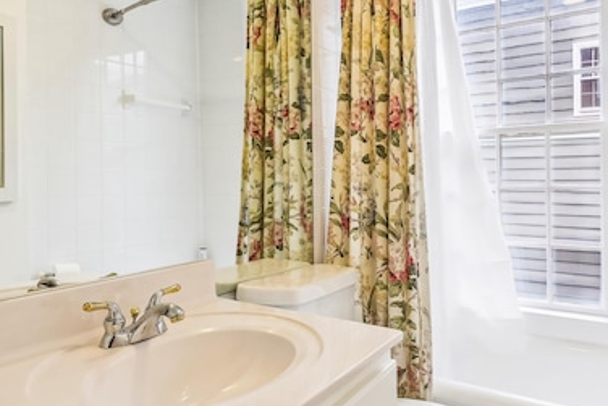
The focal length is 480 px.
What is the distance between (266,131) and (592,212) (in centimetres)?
156

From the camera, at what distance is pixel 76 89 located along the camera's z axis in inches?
41.7

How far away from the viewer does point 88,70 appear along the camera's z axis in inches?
42.6

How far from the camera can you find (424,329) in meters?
1.81

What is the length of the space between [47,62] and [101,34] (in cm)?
16

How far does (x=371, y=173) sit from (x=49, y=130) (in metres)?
1.16

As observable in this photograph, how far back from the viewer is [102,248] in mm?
1120

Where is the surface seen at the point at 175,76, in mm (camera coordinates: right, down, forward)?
(-364, -356, 1313)

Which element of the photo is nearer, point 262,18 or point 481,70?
point 262,18

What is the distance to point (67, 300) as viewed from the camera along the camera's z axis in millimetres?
978

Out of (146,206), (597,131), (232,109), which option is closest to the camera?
(146,206)

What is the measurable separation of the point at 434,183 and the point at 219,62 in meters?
1.05

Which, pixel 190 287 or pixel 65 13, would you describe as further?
pixel 190 287

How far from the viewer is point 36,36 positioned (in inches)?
38.1

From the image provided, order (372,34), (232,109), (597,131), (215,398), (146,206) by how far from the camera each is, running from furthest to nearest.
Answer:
(597,131) → (372,34) → (232,109) → (146,206) → (215,398)

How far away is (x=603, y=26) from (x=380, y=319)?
1.62 m

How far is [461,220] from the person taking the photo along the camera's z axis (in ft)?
6.68

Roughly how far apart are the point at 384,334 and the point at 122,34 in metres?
0.94

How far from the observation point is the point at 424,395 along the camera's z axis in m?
1.78

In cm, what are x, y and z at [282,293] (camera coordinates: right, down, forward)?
(-7, 26, 142)

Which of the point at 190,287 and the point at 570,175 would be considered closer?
the point at 190,287

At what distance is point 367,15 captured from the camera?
5.95 ft

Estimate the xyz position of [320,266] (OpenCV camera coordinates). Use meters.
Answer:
(0.06, 0.23, 1.81)
